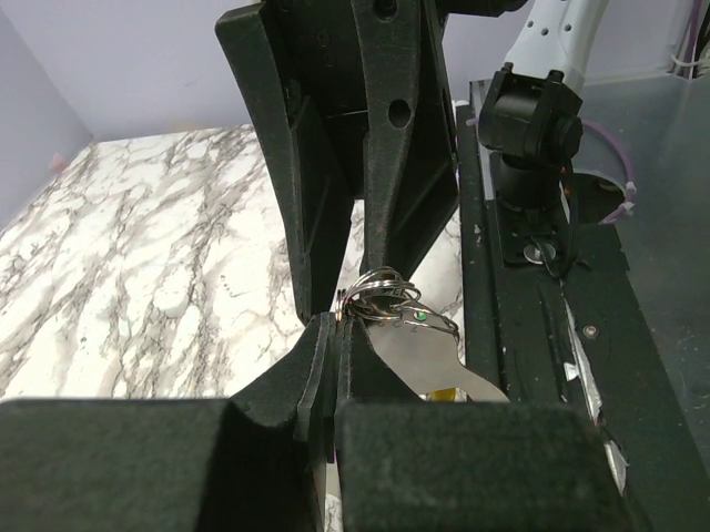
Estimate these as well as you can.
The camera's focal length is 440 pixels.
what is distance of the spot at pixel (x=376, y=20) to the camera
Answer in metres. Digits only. 0.136
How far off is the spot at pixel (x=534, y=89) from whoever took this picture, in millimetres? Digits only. 381
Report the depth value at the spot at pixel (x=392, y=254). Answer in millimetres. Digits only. 164
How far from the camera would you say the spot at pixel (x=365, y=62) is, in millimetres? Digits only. 144
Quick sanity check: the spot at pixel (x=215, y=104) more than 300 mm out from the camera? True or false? True
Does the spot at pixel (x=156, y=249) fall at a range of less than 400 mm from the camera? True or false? False
